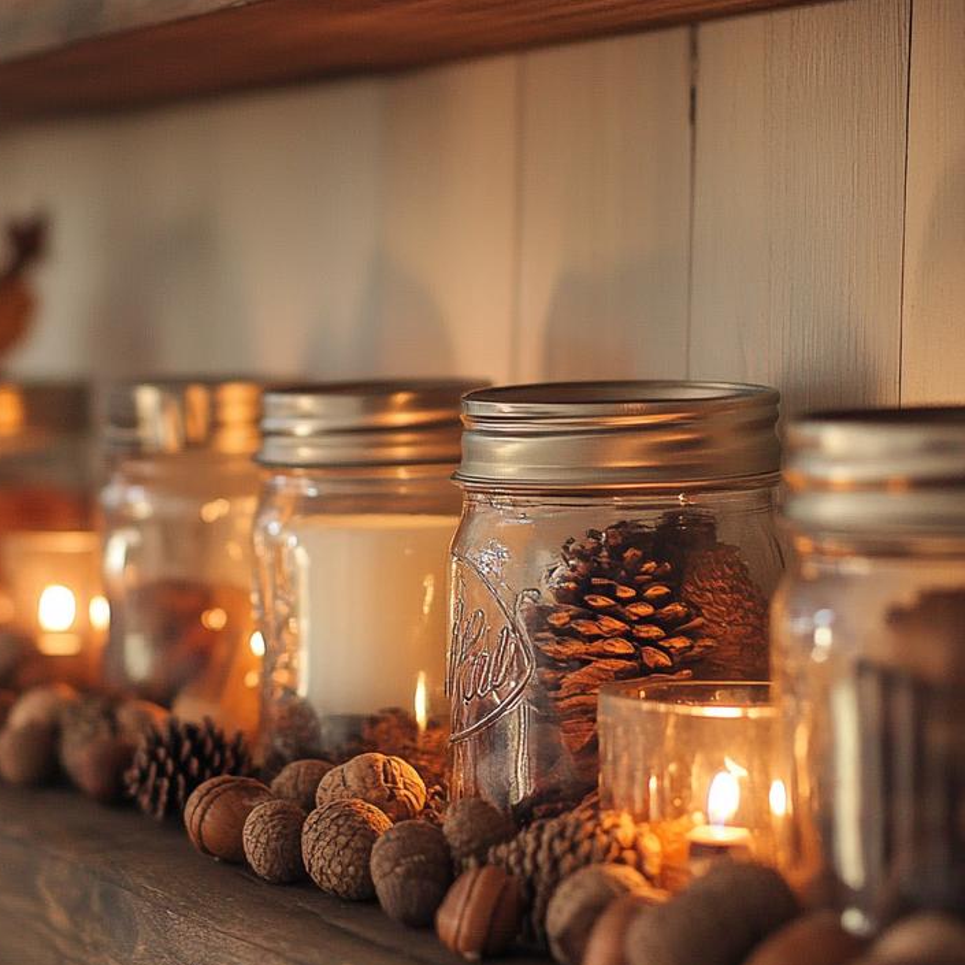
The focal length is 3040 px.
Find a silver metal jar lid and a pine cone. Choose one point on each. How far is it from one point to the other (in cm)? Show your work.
Silver metal jar lid: at (620, 437), depth ≈ 84.9 cm
Pine cone: at (609, 628), depth ≈ 85.6 cm
Difference in the image plane ≈ 5.4 cm
Depth difference = 85.6 − 84.9 = 0.7 cm
Distance = √(difference in the image plane² + depth difference²) = √(5.4² + 0.7²) = 5.4 cm
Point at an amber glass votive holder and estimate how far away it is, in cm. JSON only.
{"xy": [698, 771], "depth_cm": 81.3}
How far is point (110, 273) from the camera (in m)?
1.45
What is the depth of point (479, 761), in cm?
87.6
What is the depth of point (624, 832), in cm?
81.4
